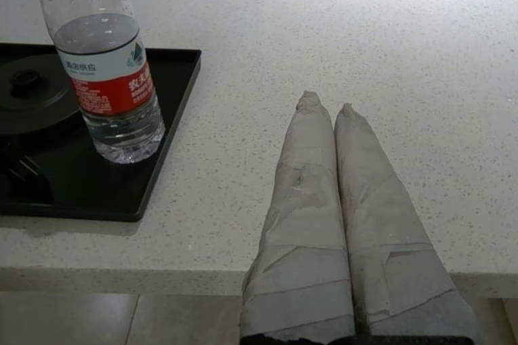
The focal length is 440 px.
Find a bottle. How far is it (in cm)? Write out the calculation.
Location: (107, 63)
Edge pixels: (53, 43), (135, 20)
Span in the image = √((135 - 53)² + (43 - 20)²) = 85 px
Actual span ≈ 6.1 cm
Distance = focal length × actual span / span in the image = 440 × 6.1 / 85 = 31.6 cm
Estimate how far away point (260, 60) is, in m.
0.535
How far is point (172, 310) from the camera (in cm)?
113.9
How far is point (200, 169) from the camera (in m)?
0.403
